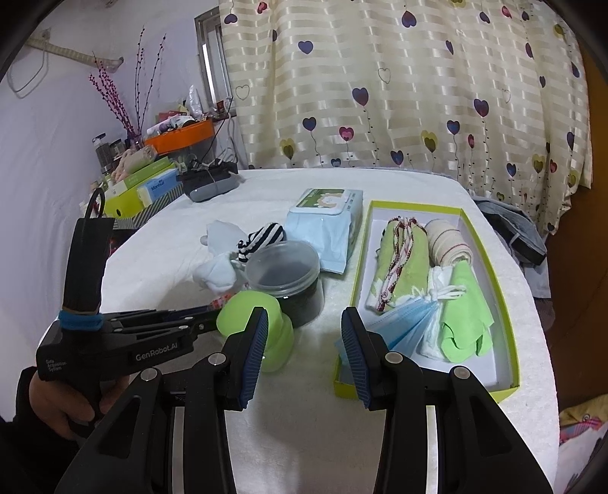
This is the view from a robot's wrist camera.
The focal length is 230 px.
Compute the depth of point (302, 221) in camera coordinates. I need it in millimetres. roughly 259 mm
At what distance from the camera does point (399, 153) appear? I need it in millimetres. roughly 634 mm
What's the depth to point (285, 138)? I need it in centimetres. roughly 70 cm
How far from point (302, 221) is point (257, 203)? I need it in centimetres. roughly 24 cm
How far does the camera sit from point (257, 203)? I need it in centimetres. roughly 47 cm
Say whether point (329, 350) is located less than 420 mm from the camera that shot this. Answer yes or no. yes
